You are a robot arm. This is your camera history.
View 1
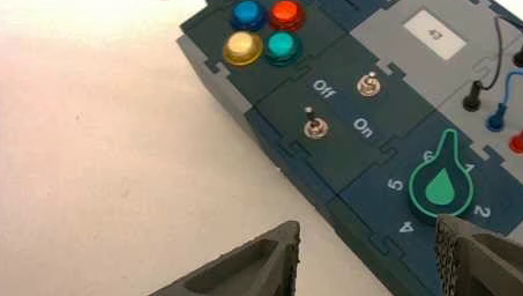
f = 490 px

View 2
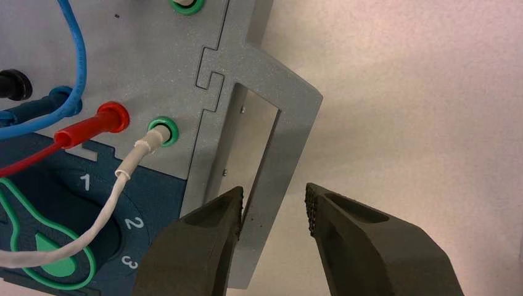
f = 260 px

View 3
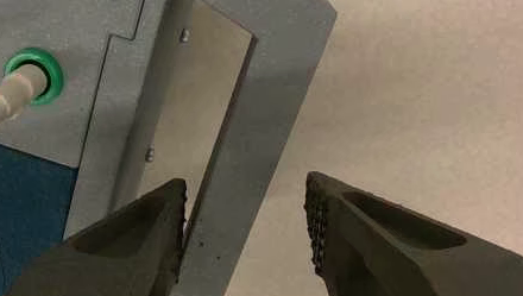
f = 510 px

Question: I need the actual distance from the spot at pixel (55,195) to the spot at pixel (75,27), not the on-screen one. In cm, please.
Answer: 5

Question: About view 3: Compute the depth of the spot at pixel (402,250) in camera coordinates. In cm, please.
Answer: 9

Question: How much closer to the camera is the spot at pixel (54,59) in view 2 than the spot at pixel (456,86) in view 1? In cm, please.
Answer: 24

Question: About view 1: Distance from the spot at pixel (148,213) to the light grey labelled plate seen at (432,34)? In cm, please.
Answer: 29

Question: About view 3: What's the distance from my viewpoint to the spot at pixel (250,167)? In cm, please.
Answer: 13

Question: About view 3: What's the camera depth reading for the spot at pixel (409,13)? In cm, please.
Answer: 19

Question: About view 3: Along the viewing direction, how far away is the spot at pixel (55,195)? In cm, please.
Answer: 13

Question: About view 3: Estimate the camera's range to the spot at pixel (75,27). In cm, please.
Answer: 11

